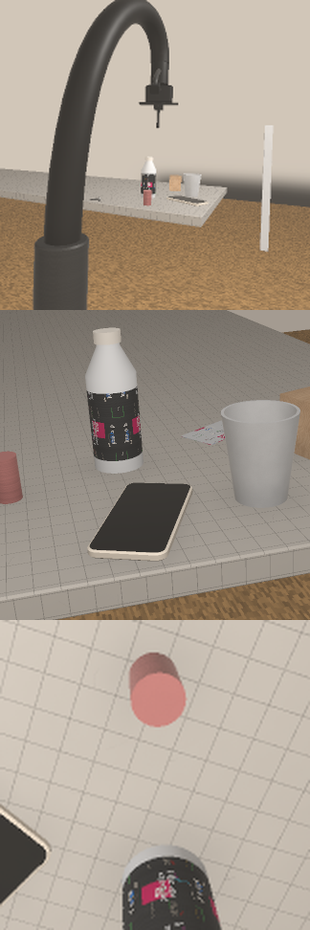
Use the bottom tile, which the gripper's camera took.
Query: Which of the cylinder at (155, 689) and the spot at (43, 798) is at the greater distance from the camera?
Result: The spot at (43, 798) is deeper.
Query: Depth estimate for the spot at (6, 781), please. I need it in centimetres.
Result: Around 38.0 cm.
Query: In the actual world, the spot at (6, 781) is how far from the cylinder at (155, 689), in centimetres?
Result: I get 12.3 cm.
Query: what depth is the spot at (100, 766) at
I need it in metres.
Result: 0.380 m.
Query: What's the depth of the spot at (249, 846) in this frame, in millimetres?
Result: 408 mm.
